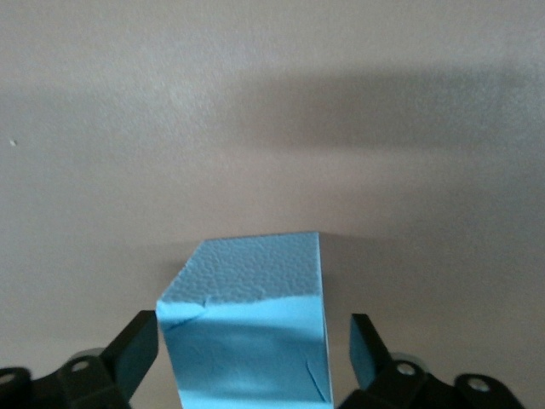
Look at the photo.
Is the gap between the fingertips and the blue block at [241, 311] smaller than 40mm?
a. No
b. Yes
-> a
